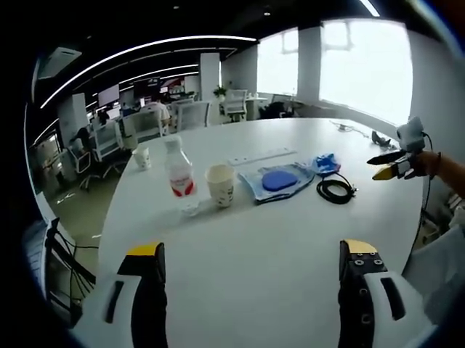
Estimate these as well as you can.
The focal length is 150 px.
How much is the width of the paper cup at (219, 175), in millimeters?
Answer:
55
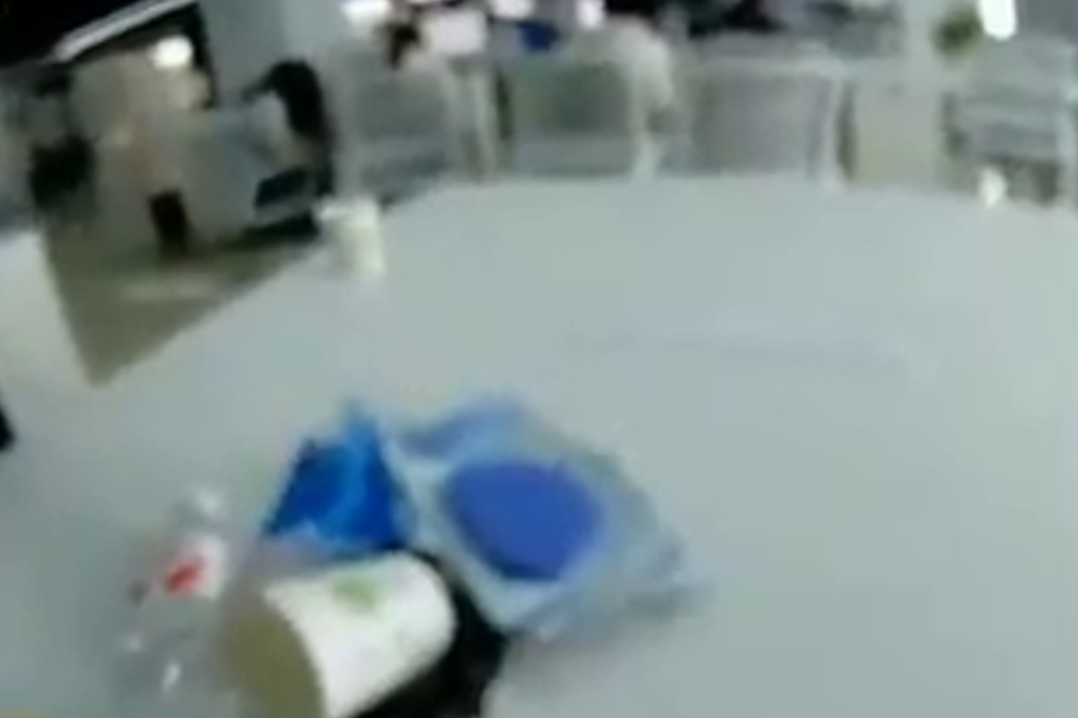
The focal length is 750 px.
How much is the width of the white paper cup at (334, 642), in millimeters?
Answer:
58
